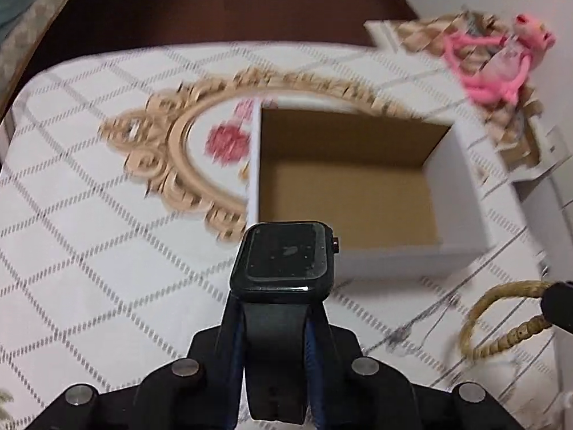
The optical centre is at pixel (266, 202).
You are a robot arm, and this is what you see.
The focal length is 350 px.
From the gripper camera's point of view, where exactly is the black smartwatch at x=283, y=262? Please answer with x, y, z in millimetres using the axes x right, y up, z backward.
(4, -18, -114)

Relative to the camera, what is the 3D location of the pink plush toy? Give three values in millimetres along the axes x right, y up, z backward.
(530, 301, -635)

